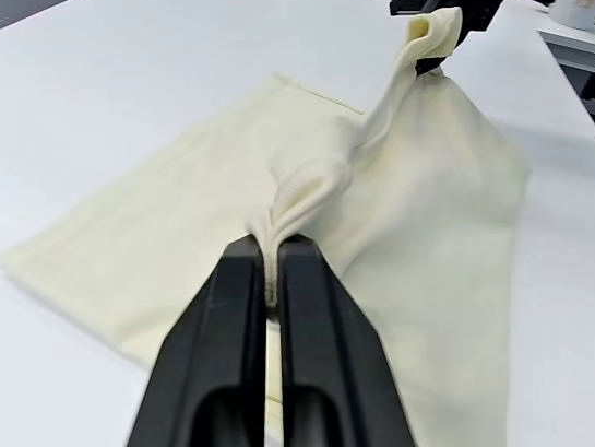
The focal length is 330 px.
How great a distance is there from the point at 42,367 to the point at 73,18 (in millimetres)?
519

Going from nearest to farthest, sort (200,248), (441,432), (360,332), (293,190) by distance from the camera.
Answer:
(360,332), (293,190), (441,432), (200,248)

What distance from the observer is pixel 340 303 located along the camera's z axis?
66mm

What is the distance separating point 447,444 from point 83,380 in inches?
7.19

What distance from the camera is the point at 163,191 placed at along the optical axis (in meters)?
0.262

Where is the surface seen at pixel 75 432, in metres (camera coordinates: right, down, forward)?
(-0.106, 0.100, 0.154)

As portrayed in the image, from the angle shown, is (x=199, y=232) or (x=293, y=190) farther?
(x=199, y=232)

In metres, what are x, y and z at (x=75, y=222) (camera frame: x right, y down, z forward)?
(-0.157, -0.001, 0.234)

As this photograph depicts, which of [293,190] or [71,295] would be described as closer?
[293,190]

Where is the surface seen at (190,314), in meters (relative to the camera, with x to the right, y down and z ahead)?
(-0.021, 0.018, 0.065)

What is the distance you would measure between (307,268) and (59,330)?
183mm

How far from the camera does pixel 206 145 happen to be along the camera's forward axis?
1.011 feet

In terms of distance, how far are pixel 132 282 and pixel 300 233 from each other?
160mm

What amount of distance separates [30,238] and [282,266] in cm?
23.0

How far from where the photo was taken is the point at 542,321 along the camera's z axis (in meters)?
0.213

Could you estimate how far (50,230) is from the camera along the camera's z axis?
0.229 m

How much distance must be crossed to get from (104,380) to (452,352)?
18.6 cm

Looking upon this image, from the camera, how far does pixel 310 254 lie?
0.077m

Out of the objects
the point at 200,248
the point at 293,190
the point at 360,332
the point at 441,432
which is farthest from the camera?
the point at 200,248

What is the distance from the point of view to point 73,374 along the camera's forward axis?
17.1 centimetres

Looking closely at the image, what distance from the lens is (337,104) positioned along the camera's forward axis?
0.385m

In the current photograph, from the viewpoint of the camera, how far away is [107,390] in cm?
16.7
